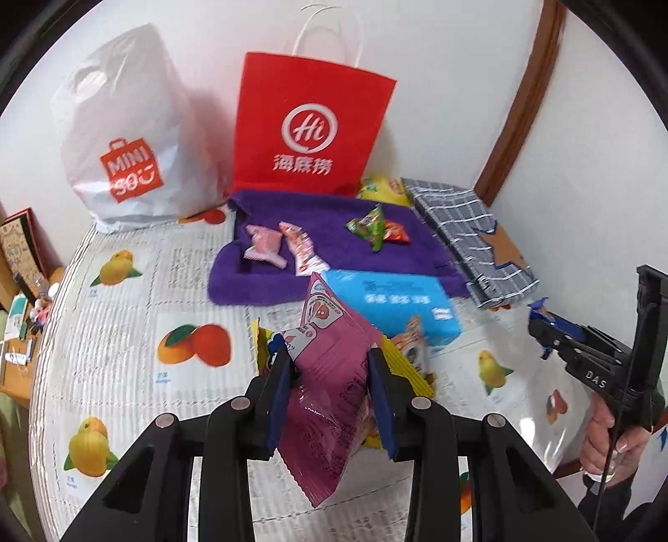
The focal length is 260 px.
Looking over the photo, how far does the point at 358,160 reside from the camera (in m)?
0.40

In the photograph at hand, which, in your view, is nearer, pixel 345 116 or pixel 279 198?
pixel 345 116

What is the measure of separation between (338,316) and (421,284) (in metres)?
0.20

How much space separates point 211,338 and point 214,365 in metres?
0.03

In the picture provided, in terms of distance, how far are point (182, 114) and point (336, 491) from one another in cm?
45.8

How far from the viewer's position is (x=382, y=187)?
494mm

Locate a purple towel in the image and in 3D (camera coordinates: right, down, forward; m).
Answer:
(334, 251), at (0.007, -0.057, 0.381)

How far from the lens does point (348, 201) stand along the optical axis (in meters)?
0.44

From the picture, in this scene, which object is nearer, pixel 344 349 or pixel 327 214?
pixel 344 349

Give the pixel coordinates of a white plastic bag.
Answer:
(125, 136)

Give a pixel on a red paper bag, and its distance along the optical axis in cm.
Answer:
(309, 133), 34.3 cm

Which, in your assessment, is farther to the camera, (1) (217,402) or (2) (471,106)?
(2) (471,106)

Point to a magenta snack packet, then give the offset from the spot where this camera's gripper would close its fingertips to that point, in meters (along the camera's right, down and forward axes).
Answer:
(330, 400), offset (0.001, 0.010, -0.034)

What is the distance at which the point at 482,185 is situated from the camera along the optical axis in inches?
24.82

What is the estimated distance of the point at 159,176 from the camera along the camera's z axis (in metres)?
0.28

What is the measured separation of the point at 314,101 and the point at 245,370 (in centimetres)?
36.5

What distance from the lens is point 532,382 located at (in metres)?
0.29

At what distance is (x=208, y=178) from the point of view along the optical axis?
0.35 metres

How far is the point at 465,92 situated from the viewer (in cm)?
40.8

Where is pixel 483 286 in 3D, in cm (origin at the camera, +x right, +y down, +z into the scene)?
(25.3, -0.5, 36.8)

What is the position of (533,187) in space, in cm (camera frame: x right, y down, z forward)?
(56.0, -27.8, 49.5)

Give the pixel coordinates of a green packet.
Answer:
[370,224]
